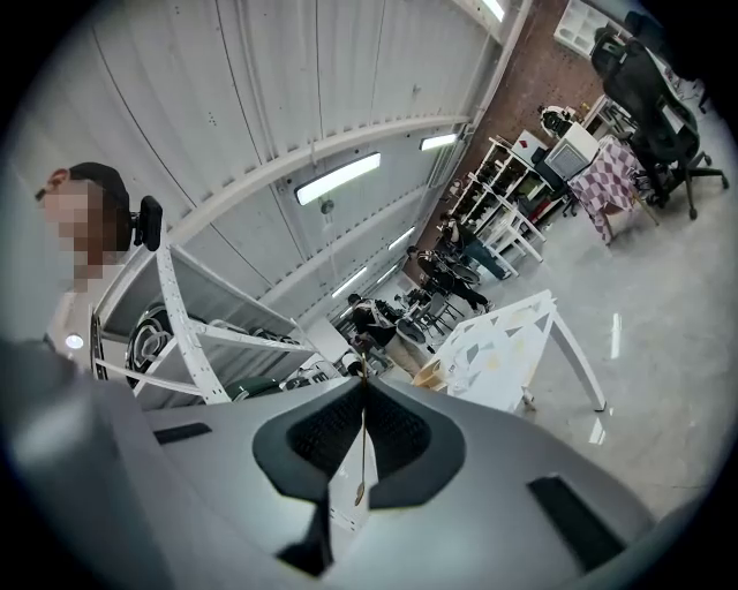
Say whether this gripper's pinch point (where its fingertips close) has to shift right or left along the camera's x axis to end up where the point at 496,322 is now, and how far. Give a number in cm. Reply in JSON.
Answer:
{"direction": "right", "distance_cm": 53.9}

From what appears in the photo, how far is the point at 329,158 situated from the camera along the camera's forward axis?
1.824m

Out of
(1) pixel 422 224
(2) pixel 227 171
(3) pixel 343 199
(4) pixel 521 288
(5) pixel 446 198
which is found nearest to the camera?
(2) pixel 227 171

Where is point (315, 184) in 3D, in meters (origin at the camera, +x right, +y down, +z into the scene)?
(-0.576, -1.108, 1.606)

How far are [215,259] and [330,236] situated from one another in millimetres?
2000

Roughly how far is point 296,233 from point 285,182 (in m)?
0.868

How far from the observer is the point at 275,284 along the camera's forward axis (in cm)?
291.9

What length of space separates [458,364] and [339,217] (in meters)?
2.960

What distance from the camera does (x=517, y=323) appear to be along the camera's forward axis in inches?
19.67

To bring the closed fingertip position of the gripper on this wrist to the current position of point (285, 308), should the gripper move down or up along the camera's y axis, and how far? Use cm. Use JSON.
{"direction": "down", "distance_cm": 35.7}

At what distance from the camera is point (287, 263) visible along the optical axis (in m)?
2.792

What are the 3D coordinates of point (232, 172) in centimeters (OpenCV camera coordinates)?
(-126.7, -108.7, 114.9)

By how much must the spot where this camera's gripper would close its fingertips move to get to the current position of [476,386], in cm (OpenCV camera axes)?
(33.7, 24.6, 34.0)

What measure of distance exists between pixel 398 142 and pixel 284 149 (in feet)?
6.528

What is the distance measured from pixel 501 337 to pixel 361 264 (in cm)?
465.2

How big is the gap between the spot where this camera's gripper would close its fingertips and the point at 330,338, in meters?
4.932

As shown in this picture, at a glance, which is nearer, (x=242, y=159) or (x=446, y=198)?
(x=242, y=159)

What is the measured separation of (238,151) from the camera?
1045 mm

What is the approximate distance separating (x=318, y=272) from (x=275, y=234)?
164.6 cm

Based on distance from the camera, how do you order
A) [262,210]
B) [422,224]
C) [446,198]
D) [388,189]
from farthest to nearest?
[422,224]
[446,198]
[388,189]
[262,210]

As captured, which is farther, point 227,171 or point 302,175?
point 302,175

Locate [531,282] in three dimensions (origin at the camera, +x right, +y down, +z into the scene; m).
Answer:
(2.247, -0.104, 1.903)

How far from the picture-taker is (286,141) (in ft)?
4.258

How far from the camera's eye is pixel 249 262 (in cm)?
211.4

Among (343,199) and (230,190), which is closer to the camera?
(230,190)

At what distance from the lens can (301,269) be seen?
10.161 ft

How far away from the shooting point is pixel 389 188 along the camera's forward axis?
334.0cm
